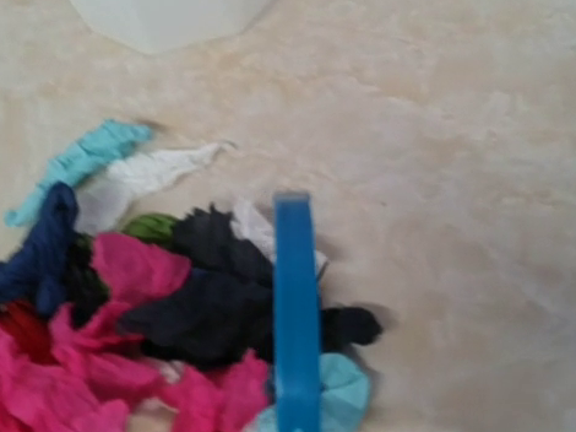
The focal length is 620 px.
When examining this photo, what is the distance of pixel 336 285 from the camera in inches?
12.15

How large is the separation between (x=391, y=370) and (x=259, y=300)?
0.235ft

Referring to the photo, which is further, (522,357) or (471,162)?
(471,162)

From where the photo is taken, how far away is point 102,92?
0.397 m

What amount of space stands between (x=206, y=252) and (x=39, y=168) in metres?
0.147

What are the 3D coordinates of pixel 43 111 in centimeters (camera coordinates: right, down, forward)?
(-16.3, -7.0, 39.8)

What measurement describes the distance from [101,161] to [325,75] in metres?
0.142

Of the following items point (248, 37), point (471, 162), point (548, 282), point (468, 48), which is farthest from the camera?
point (248, 37)

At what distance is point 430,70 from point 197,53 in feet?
0.490

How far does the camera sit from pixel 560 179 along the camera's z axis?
0.317 metres

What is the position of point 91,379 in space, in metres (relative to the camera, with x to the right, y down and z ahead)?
(-0.083, 0.069, 0.253)

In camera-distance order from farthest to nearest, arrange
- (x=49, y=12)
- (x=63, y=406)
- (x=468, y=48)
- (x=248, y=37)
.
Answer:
(x=49, y=12)
(x=248, y=37)
(x=468, y=48)
(x=63, y=406)

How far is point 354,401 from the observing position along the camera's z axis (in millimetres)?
270

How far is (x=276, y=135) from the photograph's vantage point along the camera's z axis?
0.358 metres

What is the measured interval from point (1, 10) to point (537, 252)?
429 millimetres

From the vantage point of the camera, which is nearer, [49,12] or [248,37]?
[248,37]

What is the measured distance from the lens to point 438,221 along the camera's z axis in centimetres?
31.6

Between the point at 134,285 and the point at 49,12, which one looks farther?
the point at 49,12

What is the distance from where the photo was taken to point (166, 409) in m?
0.284

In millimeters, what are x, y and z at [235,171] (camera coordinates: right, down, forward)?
(-29, -25, 350)

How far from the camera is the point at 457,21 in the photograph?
379mm

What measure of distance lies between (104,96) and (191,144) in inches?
3.06

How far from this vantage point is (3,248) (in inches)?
13.80
